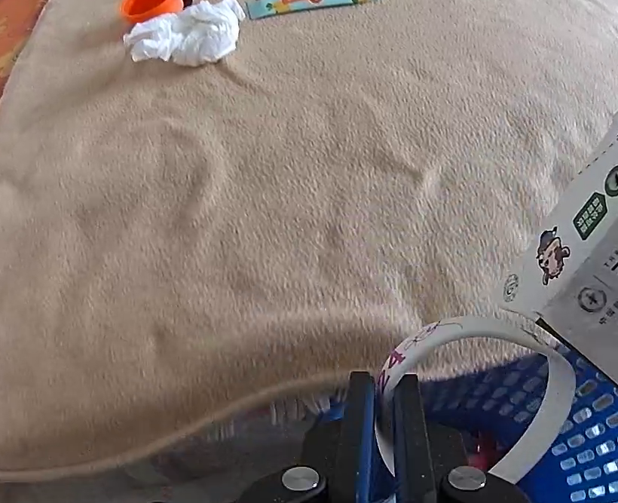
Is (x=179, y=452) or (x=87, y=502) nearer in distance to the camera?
(x=179, y=452)

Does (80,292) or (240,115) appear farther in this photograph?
(240,115)

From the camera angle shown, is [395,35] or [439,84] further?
[395,35]

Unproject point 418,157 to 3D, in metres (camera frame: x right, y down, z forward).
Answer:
(0.055, -0.048, 0.230)

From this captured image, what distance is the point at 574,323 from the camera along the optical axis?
129 millimetres

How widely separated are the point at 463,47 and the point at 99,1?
0.33 meters

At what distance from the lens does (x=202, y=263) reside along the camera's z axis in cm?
20.2

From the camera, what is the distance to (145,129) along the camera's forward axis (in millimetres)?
249

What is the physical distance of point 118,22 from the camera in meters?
0.33

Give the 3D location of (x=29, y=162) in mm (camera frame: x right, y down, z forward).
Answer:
(-174, -55, 245)

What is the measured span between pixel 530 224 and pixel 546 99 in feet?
0.34

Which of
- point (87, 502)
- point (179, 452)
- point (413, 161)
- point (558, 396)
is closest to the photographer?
point (558, 396)

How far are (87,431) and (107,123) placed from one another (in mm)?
176

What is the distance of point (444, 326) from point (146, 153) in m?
0.19

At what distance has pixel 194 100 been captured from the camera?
0.26 metres

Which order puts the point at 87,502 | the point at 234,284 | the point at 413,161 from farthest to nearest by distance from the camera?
the point at 87,502 > the point at 413,161 > the point at 234,284

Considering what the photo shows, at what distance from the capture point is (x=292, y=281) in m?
0.20

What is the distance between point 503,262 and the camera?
0.20 m

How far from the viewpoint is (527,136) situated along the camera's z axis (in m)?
0.24

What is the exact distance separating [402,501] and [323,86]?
23.6 cm

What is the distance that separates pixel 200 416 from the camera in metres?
0.17

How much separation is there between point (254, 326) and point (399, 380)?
0.255 feet

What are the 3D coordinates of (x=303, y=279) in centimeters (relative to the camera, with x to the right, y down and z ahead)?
(-0.2, 1.2, 19.5)
